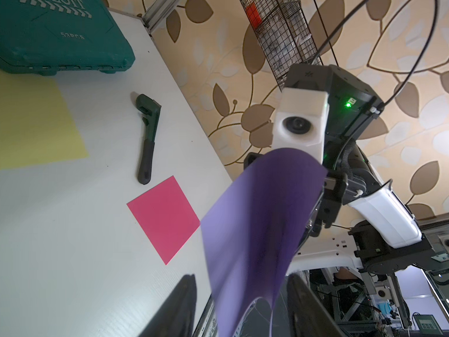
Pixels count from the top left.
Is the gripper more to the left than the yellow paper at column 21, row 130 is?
Nope

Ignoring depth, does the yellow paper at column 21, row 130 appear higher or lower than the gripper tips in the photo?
Higher

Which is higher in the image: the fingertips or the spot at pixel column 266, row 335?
The fingertips

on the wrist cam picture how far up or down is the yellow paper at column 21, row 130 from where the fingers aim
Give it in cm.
up by 1.2

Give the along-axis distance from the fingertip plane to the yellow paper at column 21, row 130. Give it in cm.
22.7

